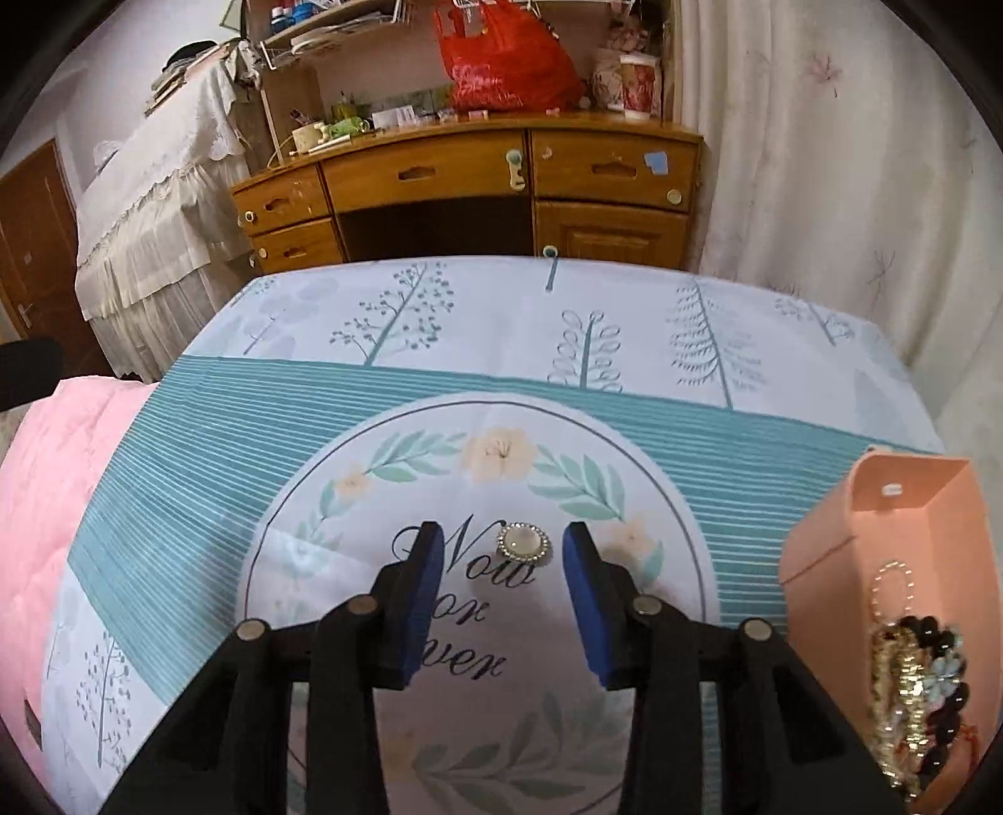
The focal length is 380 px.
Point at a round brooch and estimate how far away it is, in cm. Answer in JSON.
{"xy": [524, 544], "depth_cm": 14.4}
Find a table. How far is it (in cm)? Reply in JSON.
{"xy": [502, 314], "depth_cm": 24.0}
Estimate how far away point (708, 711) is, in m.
0.094
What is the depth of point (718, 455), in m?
0.160
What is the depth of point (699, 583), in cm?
12.6
